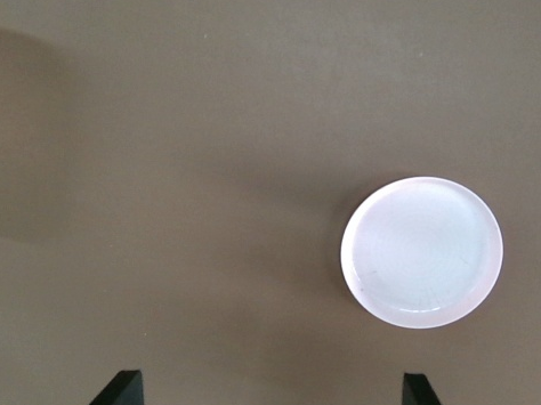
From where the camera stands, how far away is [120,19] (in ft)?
1.738

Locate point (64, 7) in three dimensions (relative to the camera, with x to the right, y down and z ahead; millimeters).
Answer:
(-237, -225, 539)

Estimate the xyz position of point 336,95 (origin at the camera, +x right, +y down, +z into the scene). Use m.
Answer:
(0.075, -0.121, 0.501)

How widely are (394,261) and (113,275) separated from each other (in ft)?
1.196

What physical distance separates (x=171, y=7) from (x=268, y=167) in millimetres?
209

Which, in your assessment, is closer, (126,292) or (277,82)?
(277,82)

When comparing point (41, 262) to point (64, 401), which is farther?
point (64, 401)

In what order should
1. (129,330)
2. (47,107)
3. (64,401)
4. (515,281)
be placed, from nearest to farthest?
(515,281) → (47,107) → (129,330) → (64,401)

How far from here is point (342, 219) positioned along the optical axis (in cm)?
52.6

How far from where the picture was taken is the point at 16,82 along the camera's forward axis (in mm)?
568

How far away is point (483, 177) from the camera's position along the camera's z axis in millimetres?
487

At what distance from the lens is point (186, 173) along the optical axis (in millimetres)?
551

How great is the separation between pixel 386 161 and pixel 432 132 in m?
0.060

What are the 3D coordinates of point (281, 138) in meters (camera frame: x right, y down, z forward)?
(0.013, -0.074, 0.522)

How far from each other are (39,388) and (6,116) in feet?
1.263

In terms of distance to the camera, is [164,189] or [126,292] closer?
[164,189]

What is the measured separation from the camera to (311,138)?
1.690 ft

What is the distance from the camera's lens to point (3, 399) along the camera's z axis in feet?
2.196

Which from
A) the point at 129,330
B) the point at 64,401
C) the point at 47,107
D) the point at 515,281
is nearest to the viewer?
the point at 515,281

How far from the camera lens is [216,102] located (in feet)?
1.730

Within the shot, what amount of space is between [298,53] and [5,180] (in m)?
0.410

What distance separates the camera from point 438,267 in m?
0.512

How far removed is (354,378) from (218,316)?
0.644ft
